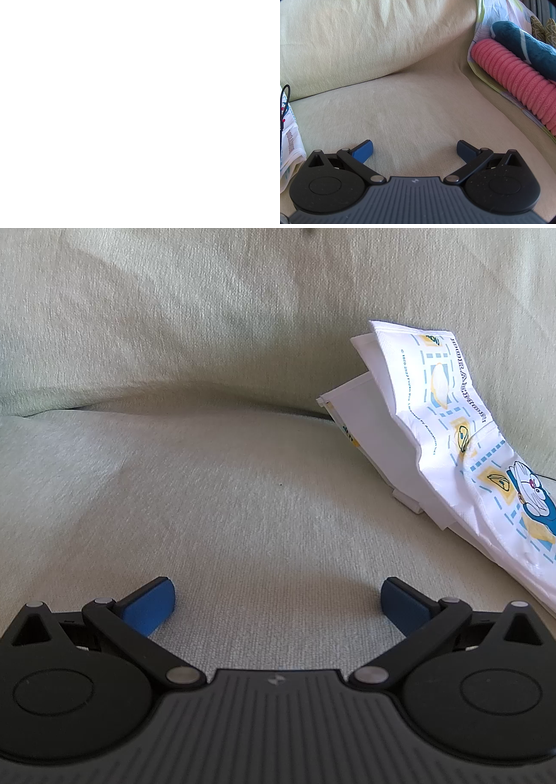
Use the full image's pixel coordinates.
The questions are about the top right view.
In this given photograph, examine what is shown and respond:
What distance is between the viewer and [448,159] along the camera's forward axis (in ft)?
0.373

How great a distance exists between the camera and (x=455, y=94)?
0.231 meters

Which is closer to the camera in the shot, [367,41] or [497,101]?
[367,41]

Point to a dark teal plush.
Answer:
[525,43]

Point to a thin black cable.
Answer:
(284, 103)

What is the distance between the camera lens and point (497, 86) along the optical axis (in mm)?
275

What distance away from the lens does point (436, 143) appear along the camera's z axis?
130 millimetres

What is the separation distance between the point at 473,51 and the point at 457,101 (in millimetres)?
248

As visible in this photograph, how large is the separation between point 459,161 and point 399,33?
0.288 metres

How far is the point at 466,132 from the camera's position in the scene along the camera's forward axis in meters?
0.146

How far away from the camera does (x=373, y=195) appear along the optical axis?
39mm

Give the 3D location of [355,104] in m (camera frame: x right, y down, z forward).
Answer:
(-0.119, -0.021, 0.177)

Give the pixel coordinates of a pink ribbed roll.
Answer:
(521,82)

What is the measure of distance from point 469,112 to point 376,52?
24.3 centimetres

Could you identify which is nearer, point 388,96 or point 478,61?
point 388,96

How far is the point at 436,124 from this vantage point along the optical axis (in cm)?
15.5

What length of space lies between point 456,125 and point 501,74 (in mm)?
243

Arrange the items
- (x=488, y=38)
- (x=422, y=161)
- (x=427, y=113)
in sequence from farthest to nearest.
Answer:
(x=488, y=38)
(x=427, y=113)
(x=422, y=161)

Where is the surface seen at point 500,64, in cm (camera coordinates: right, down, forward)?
(24.6, -15.3, 21.5)

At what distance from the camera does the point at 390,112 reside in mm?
167
